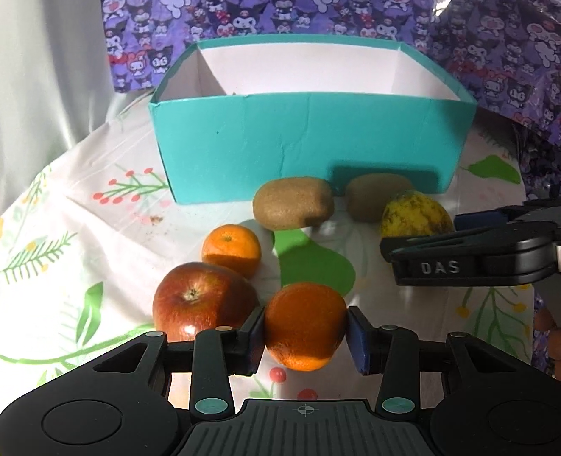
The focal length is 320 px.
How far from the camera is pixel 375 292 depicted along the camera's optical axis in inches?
9.25

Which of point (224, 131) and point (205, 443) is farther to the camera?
point (224, 131)

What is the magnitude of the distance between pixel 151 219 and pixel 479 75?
0.47 meters

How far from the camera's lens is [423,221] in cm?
21.0

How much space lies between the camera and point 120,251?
0.26 meters

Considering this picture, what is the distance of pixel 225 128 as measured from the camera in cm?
24.5

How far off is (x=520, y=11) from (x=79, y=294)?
67.8 centimetres

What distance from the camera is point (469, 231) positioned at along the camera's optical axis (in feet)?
0.48

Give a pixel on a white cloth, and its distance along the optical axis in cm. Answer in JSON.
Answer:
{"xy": [92, 229], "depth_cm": 28.1}

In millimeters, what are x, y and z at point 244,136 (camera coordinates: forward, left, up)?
(252, 30, 75)

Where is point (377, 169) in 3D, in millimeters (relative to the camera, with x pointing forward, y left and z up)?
(284, -90, 55)

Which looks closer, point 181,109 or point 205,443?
point 205,443

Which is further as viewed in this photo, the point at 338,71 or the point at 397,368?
the point at 338,71

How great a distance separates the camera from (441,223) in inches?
8.31

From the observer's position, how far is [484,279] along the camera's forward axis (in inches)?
4.68

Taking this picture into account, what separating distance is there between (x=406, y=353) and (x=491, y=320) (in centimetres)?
19.2

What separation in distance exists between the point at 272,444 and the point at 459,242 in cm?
13.0

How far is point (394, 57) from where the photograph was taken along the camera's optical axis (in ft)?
1.27
